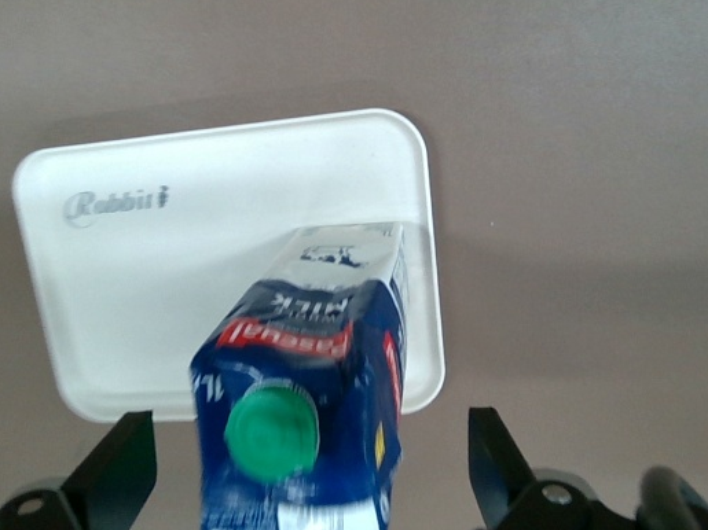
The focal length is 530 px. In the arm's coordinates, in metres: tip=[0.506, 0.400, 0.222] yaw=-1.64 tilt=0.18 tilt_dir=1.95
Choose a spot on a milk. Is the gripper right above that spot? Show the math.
Milk: pixel (303, 408)
Spot straight below the gripper: (326, 381)
Gap right in the image ≈ -0.007 m
Gap up in the image ≈ -0.006 m
Image right, in the arm's axes = (cos(yaw), sin(yaw)) = (cos(-1.64), sin(-1.64)) = (-0.069, -0.998)
Image up, in the arm's axes = (-sin(yaw), cos(yaw)) = (0.998, -0.069)
Move = gap right * image right + gap up * image up = -0.007 * (-0.069, -0.998) + (-0.006) * (0.998, -0.069) = (-0.006, 0.007) m
New position = tip + move = (0.506, 0.400) + (-0.006, 0.007) = (0.500, 0.407) m
Distance to move = sqrt((-0.006)^2 + 0.007^2) = 0.009 m
Lined up (within 0.02 m)? 0.009 < 0.02, so yes
